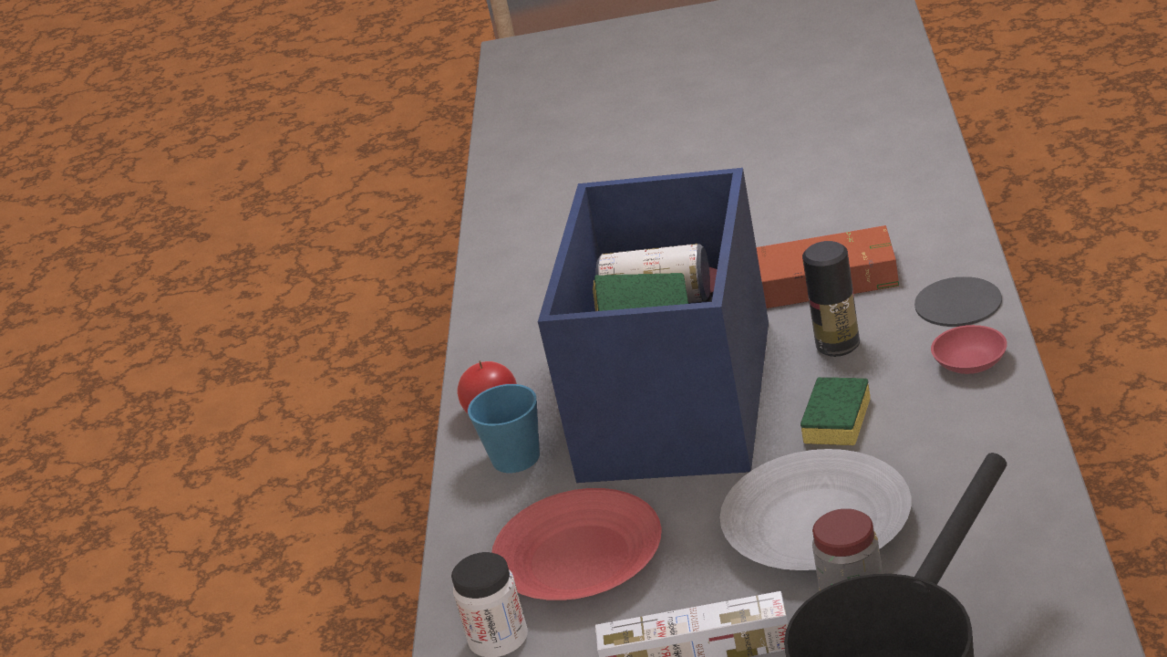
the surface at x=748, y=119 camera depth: 2.9 meters
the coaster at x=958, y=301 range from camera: 2.4 meters
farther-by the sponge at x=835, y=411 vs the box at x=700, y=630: 0.3 meters
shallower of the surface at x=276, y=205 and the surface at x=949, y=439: the surface at x=949, y=439
